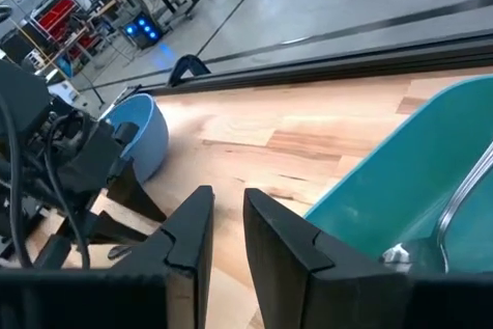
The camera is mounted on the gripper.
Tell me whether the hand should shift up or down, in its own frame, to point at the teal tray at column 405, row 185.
Down
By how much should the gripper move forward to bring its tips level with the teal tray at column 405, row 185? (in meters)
Approx. 0.078 meters
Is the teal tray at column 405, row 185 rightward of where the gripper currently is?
Yes
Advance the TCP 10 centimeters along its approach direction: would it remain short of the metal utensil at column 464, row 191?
No
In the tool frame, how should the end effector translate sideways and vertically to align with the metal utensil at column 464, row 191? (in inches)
Right by 4.7 inches, down by 0.9 inches
